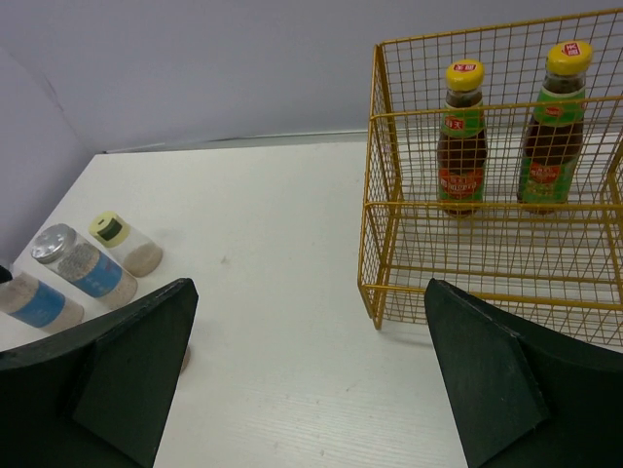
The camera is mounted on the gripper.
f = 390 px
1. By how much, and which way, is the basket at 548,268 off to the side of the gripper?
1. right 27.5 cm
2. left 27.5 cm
1.
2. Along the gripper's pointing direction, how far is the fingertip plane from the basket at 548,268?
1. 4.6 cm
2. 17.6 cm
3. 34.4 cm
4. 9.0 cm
2.
